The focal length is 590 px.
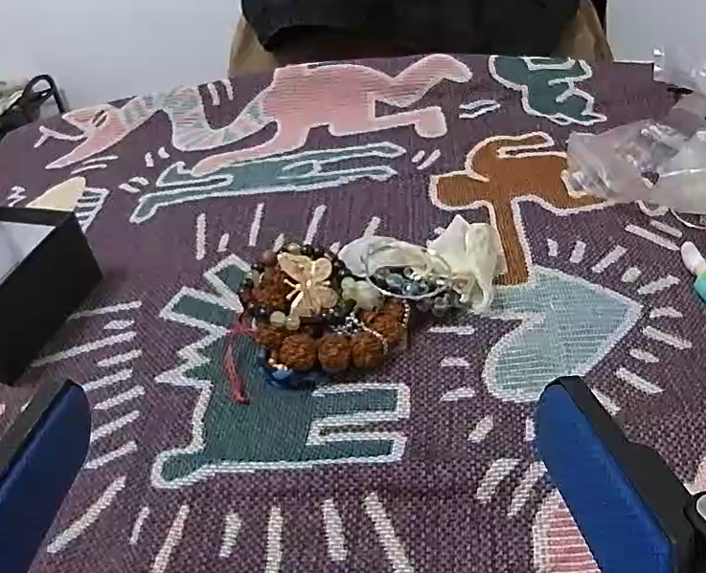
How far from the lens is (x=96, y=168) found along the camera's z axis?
1.829ft

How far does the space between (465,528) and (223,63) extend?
1837 millimetres

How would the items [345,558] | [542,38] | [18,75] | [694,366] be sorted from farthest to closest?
[18,75], [542,38], [694,366], [345,558]

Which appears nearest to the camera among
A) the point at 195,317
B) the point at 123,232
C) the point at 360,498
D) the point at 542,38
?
the point at 360,498

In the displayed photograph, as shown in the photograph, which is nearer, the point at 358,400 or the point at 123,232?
the point at 358,400

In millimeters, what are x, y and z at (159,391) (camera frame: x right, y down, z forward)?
(-109, 62, 321)

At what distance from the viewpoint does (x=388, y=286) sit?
32.8cm

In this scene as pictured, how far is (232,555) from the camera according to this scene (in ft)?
0.79

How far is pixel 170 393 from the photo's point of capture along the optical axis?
0.32 m

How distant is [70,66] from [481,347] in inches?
77.80

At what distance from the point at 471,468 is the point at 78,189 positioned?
0.45 metres

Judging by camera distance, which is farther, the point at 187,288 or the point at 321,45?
the point at 321,45

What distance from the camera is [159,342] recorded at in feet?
1.16

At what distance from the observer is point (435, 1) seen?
692 millimetres

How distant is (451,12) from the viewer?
67.9cm

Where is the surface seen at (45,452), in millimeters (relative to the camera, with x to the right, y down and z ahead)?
(-52, 30, 89)

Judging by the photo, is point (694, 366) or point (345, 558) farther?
point (694, 366)

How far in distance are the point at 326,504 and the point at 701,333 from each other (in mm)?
223

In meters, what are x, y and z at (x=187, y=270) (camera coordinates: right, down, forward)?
(-0.116, -0.010, 0.405)

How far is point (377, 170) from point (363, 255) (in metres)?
0.14

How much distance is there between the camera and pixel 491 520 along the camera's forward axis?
239mm

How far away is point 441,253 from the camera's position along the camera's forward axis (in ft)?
1.16

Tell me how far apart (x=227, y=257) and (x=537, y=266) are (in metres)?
0.21
